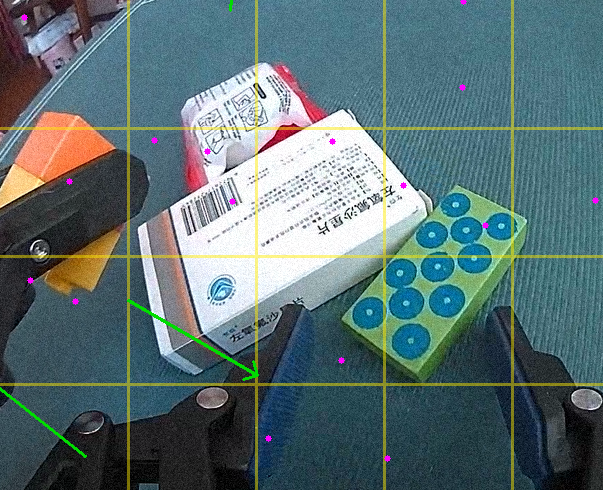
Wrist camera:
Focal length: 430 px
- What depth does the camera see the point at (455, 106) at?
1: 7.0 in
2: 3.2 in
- 1
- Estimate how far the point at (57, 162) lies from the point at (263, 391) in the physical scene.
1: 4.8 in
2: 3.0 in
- 2
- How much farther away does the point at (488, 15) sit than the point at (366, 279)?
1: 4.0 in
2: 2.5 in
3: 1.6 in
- 2
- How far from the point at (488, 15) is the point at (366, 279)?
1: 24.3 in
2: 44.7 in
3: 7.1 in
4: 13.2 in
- 3
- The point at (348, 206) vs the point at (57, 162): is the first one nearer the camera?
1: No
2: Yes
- 1
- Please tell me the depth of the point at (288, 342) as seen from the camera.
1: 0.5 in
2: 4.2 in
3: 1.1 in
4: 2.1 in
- 2
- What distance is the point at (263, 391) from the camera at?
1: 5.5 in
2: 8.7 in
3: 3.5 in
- 3
